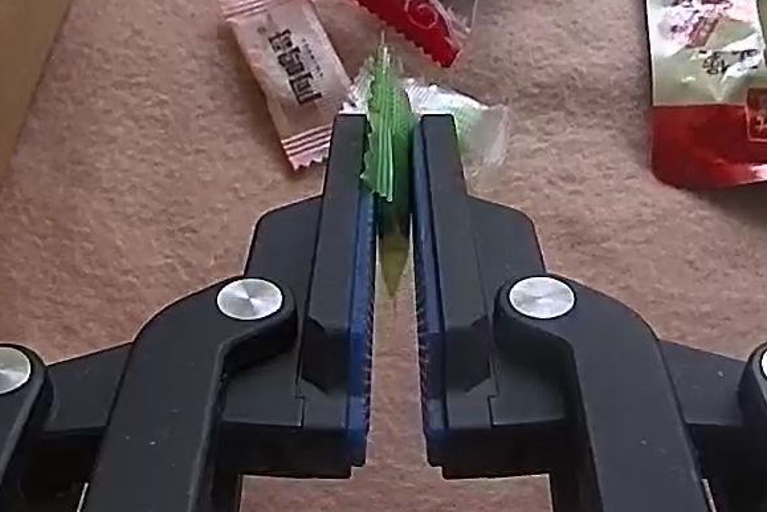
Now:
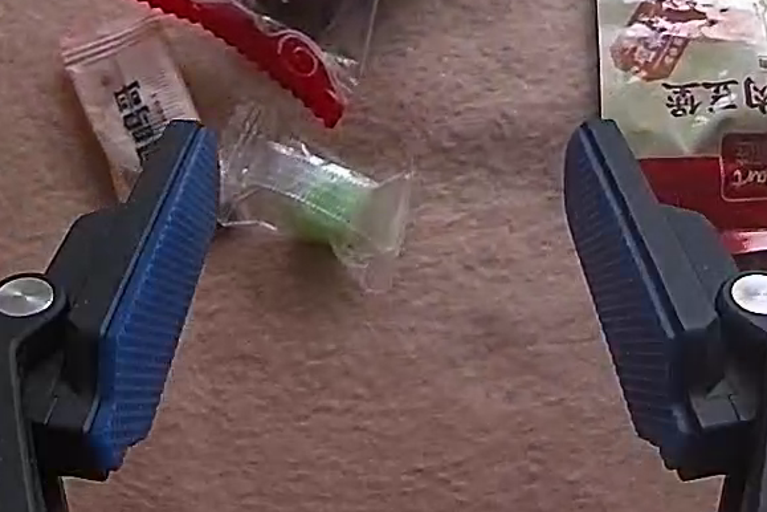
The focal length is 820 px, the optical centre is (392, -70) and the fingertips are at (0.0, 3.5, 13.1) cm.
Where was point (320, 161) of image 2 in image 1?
[439, 91]
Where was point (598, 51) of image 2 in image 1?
[647, 26]
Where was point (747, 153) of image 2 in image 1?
out of view
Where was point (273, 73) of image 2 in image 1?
[399, 27]
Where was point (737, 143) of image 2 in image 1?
[759, 96]
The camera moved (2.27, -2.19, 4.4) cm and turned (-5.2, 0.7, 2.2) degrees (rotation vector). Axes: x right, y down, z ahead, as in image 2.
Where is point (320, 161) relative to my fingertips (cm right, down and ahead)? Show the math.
Same point in image 1: (439, 91)
Lens distortion: small
Corrected for the turn = (439, 91) rotated by (5.2, -0.7, -2.2) degrees = (433, 13)
Disparity in y = 13 - 161 = -148 px
Pixels from centre = 13 - (-70) = 83 px
Depth = (focal length * move down - pixels from centre * move ahead) / disparity = (820 * (-2.19) - 83 * 4.4) / (-148) = (-1795.8 - 365.2) / (-148) = -2161 / (-148) = 14.6 cm
Right of the camera = (x - centre x) * depth / focal length = (320 - 392) * 14.6 / 820 = -1.3 cm
Down from the camera = (y - centre y) * depth / focal length = (161 - (-70)) * 14.6 / 820 = 4.1 cm
From the fingertips = (right, down, depth) - fingertips = (-1.3, 4.1, 14.6) - (0.0, 3.5, 13.1) = (-1.3, 0.6, 1.5) cm
Between the fingers? maybe
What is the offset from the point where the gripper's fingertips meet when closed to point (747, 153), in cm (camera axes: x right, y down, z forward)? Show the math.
Same point in image 1: out of view, so can't triangulate
Depth: about 15.2 cm
Right of the camera: about 7.3 cm
Down from the camera: about 4.6 cm
From the fingertips = (right, down, depth) - fingertips = (7.3, 4.6, 15.2) - (0.0, 3.5, 13.1) = (7.3, 1.1, 2.1) cm
Between the fingers? no
